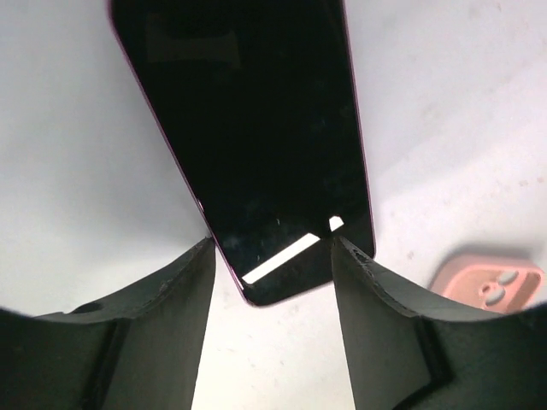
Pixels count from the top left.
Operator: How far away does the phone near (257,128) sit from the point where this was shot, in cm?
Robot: Around 13.0 cm.
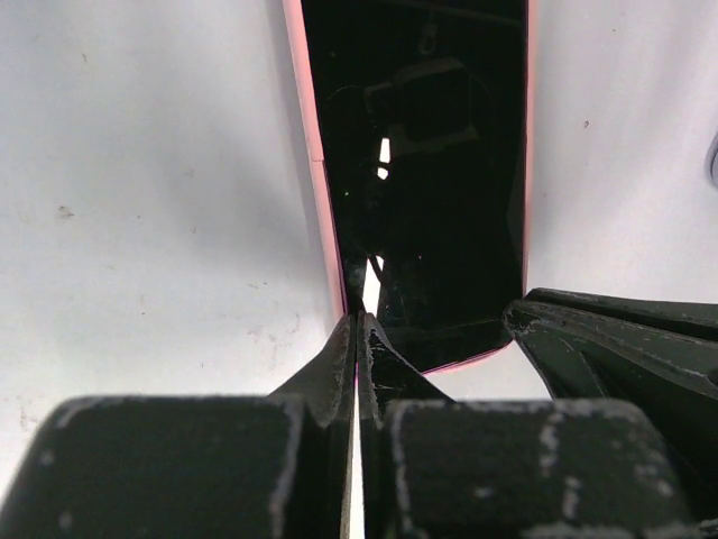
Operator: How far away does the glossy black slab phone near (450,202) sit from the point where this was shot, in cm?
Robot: Around 14.7 cm.
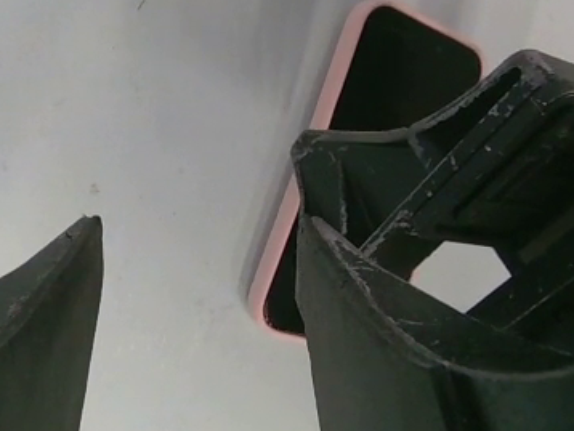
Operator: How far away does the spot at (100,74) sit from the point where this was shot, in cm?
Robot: Around 22.5 cm.
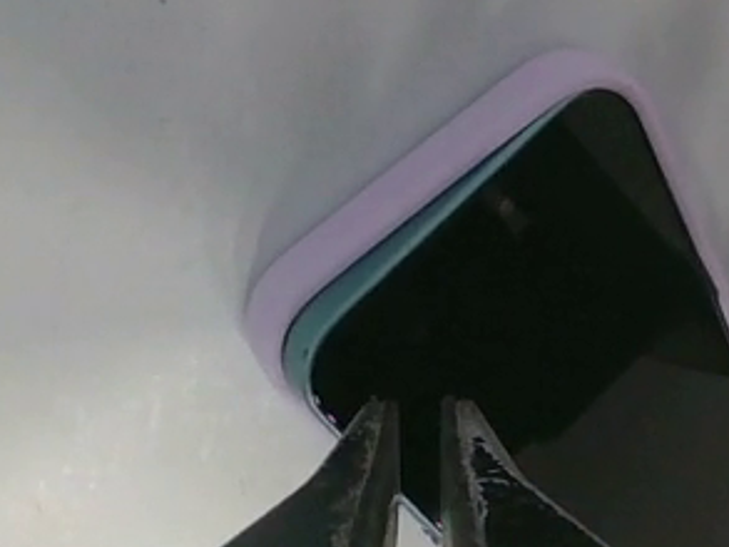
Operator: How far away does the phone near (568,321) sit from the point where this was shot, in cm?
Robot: Around 17.3 cm.
